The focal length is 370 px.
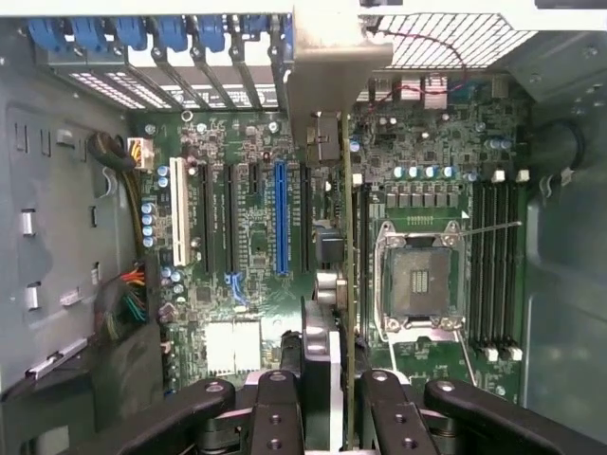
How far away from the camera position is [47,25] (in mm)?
176

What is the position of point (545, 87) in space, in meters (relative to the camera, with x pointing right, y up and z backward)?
(0.159, 0.094, -0.242)

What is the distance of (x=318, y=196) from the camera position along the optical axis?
307 mm

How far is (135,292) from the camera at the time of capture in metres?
0.282

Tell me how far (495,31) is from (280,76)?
0.390ft

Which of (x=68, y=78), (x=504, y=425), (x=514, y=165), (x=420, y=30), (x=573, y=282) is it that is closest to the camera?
(x=504, y=425)

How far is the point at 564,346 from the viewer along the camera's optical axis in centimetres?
27.1

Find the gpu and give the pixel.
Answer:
(348, 246)

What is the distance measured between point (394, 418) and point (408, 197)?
24.3cm

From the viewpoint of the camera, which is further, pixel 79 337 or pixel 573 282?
pixel 573 282

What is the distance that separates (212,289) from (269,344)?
0.220 feet

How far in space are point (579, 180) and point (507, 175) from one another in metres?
0.052

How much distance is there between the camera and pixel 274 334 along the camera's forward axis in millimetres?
316

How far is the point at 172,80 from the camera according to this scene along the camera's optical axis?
22.5cm

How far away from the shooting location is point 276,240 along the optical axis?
12.02 inches

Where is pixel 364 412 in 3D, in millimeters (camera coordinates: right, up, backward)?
(16, -47, -96)

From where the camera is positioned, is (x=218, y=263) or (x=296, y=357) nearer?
(x=296, y=357)

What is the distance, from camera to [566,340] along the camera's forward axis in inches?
10.56

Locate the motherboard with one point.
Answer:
(248,238)
